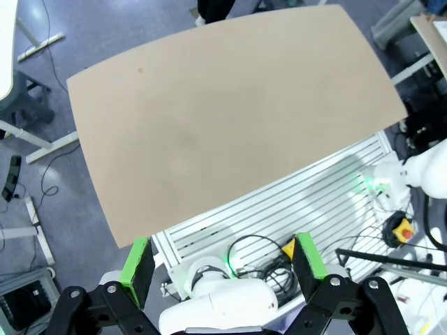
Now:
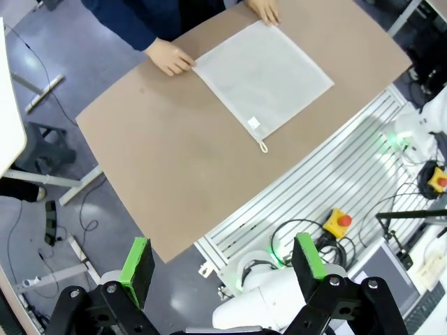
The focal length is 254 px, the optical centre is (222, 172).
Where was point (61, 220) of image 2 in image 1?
[22, 178]
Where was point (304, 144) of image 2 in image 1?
[285, 165]
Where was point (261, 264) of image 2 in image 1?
[214, 271]
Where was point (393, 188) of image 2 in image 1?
[358, 228]
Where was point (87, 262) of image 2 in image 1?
[38, 227]
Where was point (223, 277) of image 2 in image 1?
[173, 275]
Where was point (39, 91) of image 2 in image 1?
[36, 43]
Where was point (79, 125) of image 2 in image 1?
[69, 88]
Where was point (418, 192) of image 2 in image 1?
[381, 238]
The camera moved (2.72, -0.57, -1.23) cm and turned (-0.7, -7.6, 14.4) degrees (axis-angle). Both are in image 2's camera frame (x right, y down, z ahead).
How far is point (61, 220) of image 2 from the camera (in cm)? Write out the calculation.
In image 1: (22, 178)
Lens distortion: too large to triangulate
Estimated depth: about 168.9 cm
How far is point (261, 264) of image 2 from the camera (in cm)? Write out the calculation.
In image 1: (214, 271)
Lens distortion: too large to triangulate
Estimated depth: about 68.9 cm
